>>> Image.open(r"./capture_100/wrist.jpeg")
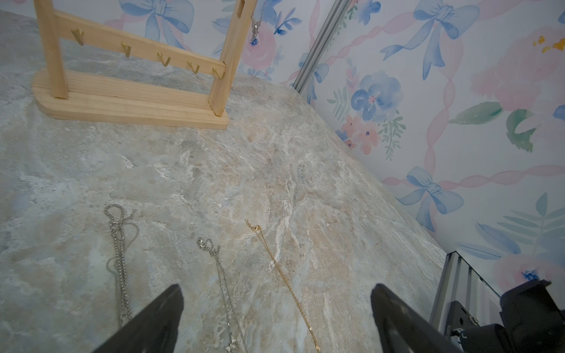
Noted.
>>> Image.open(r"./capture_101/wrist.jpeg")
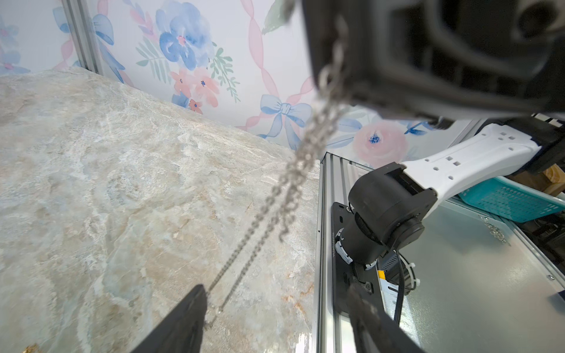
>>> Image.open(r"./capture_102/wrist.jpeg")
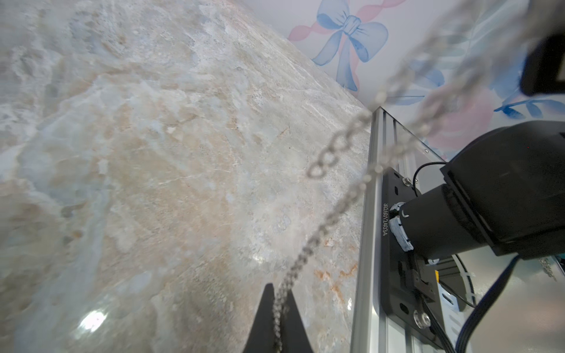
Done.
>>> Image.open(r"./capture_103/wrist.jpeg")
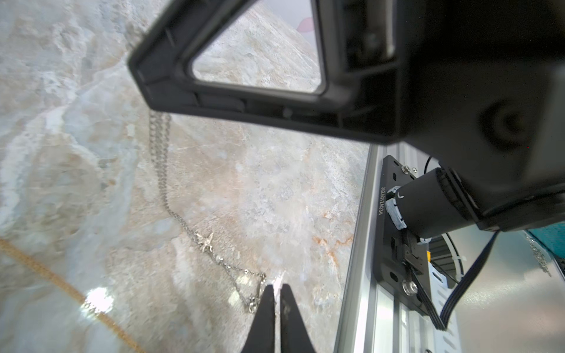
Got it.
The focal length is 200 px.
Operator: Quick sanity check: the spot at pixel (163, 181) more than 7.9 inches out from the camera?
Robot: no
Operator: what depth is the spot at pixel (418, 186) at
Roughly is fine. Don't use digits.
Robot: nine inches
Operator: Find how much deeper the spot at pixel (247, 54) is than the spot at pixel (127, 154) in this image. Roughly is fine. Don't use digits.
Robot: five inches
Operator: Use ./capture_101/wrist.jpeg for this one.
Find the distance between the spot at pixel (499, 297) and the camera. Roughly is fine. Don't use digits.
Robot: fourteen inches
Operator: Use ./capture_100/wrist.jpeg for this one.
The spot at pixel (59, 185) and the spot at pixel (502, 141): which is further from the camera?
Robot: the spot at pixel (502, 141)
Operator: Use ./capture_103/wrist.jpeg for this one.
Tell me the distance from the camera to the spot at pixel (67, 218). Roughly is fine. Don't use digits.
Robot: four inches
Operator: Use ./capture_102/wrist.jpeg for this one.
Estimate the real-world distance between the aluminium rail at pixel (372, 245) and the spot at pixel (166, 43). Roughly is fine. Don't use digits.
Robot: twelve inches
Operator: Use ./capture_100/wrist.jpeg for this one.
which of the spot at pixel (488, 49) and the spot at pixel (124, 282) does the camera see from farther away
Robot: the spot at pixel (488, 49)
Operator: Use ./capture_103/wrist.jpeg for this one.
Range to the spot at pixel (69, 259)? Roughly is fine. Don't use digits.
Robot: four inches
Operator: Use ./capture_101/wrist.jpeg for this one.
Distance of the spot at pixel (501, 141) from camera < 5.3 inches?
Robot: no
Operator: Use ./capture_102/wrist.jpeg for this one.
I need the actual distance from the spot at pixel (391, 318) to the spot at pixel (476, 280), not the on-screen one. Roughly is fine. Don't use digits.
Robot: seven inches
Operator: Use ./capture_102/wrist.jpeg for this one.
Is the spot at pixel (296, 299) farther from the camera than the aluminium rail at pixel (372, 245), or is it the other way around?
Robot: the aluminium rail at pixel (372, 245)
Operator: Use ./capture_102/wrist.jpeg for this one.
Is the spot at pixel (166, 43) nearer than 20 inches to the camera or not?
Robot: yes
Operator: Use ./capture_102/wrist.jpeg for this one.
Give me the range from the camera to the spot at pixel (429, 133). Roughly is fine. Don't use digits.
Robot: seventeen inches
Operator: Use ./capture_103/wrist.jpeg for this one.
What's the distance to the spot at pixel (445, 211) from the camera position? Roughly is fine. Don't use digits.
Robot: eight inches
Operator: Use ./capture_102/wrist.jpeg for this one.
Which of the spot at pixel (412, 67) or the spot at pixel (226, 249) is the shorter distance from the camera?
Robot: the spot at pixel (226, 249)
